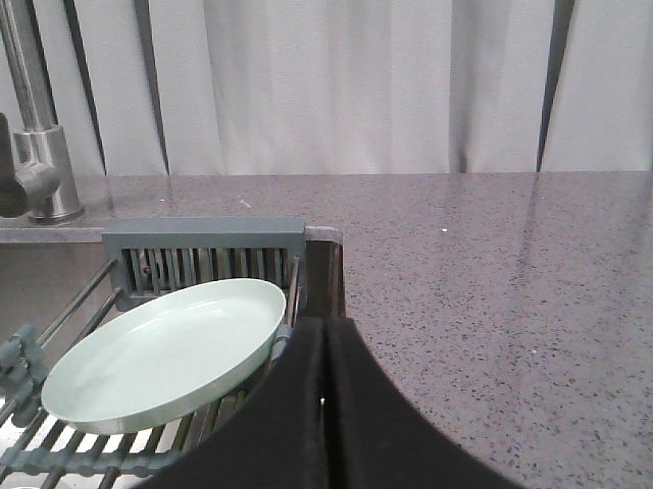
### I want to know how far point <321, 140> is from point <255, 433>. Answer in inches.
about 23.2 in

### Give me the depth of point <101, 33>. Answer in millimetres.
about 600 mm

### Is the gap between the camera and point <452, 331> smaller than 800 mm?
yes

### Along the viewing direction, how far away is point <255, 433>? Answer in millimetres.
about 70 mm

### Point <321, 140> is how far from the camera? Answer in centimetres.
about 64.3 cm

